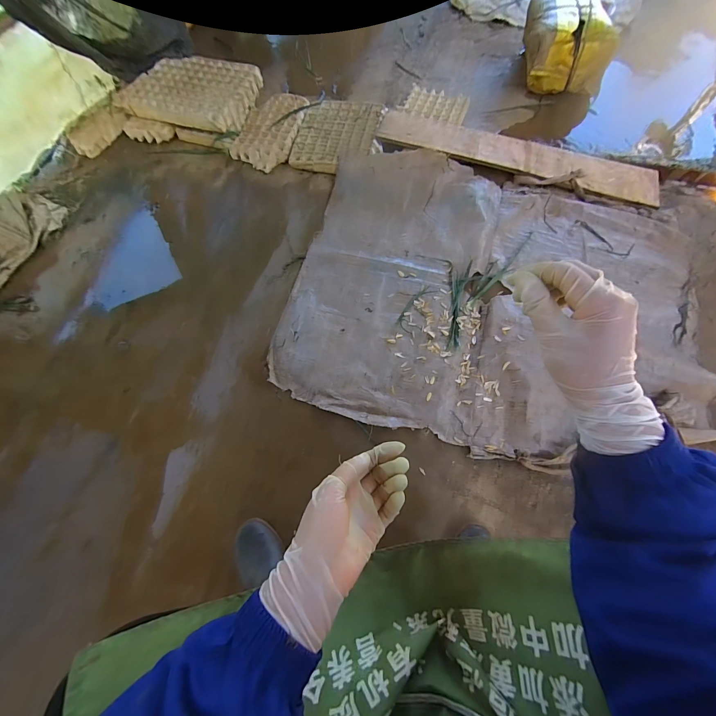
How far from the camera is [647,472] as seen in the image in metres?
0.22

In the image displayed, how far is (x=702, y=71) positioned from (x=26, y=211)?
2.36 meters

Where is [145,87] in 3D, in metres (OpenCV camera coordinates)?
(-0.736, -0.935, 1.093)

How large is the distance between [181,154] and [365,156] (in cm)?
64.3

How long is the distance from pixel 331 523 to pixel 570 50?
1.61 m

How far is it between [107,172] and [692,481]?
5.029 ft

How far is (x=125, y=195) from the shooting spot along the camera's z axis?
103.9 cm

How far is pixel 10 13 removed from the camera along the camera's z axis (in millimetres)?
851

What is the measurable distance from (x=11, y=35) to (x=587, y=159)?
172.7 centimetres

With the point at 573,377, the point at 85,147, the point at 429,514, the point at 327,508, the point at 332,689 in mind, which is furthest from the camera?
the point at 85,147

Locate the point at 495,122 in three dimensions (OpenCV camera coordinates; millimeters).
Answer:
(514, -883, 1185)

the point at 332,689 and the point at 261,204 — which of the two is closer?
the point at 332,689

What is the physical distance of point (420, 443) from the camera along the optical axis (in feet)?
2.39

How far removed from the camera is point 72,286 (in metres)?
1.00

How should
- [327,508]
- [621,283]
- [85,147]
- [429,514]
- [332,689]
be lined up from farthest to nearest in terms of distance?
[85,147], [621,283], [429,514], [332,689], [327,508]

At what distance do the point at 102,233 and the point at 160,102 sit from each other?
48.6cm

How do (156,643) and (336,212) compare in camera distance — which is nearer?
(156,643)

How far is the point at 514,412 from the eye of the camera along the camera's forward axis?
0.74m

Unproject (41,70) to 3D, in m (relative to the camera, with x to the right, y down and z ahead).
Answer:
(-0.964, -0.875, 0.963)

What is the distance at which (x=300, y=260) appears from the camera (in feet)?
3.07

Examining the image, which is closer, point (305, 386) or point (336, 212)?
point (305, 386)

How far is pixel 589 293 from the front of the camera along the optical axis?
0.23 meters

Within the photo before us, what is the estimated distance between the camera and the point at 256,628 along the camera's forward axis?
0.720 feet
